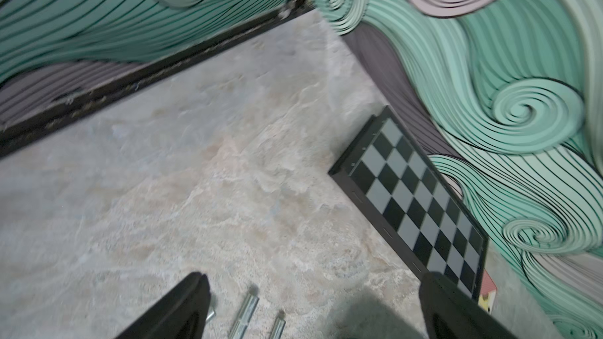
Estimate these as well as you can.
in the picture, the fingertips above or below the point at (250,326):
Above
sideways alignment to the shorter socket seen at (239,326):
8.6 cm left
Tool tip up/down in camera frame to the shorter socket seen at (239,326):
Down
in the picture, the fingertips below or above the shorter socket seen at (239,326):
Above
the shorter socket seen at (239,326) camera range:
25.4 cm
